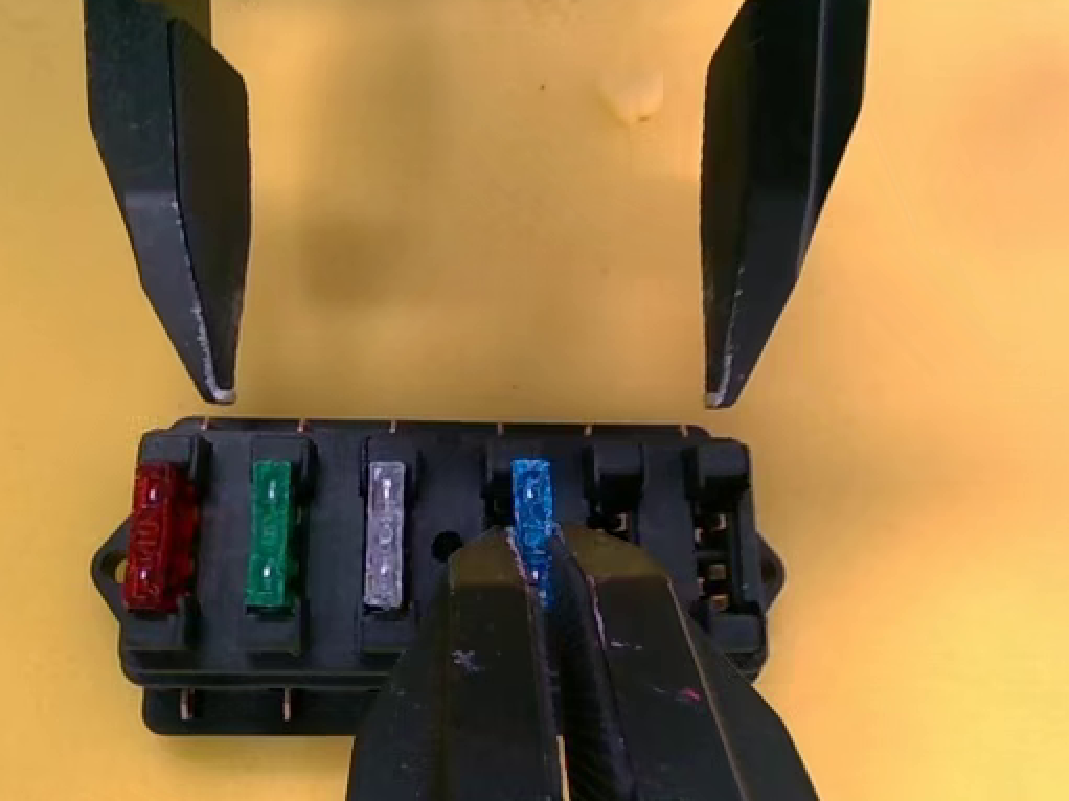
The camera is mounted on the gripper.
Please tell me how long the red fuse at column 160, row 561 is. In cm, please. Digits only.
2.1
